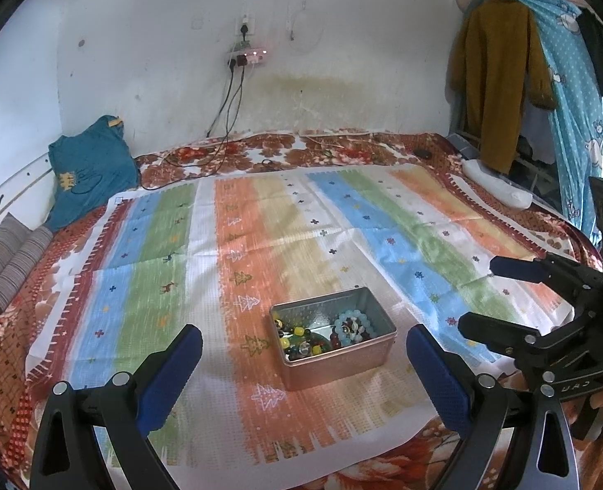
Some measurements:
Compared with the striped cloth at (258, 233), is the rectangular metal tin at (341, 367) farther from the camera? Answer yes or no.
no
Is the gap between the camera and the white wall at (341, 47) smaller than 2 m? Answer yes or no.
yes
How far away does the spot at (153, 262) sit from the point where this was shot?
0.459 m
